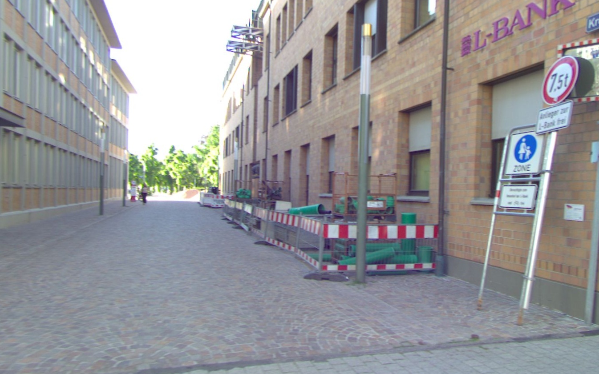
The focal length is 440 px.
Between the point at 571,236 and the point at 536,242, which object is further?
the point at 536,242

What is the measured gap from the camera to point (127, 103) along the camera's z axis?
54072mm

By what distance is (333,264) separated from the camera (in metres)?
8.22

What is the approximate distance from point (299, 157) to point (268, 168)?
22.8 feet

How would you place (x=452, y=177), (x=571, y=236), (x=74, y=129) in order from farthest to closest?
1. (x=74, y=129)
2. (x=452, y=177)
3. (x=571, y=236)

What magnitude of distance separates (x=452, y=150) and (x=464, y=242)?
177 cm

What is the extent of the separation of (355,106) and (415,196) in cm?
452

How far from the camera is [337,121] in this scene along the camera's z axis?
1526 centimetres

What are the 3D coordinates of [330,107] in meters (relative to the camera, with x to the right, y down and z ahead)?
(1.14, -2.73, 15.93)

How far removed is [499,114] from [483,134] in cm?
42

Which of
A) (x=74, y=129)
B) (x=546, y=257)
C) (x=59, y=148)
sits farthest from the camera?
(x=74, y=129)

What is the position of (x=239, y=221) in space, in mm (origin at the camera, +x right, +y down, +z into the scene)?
(-2540, 1398, 18677)

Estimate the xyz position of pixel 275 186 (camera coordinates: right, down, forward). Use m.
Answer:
(-1.10, -0.03, 20.30)

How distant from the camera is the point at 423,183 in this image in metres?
10.9

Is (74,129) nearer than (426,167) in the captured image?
No

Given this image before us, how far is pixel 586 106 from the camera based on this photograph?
233 inches

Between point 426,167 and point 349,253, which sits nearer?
point 349,253

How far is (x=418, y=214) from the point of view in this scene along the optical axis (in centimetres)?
922

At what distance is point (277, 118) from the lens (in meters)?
25.5

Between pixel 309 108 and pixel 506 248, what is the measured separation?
12.4 meters

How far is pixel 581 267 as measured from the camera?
589 centimetres

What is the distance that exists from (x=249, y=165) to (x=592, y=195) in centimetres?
2869

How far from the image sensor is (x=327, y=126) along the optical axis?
1621cm
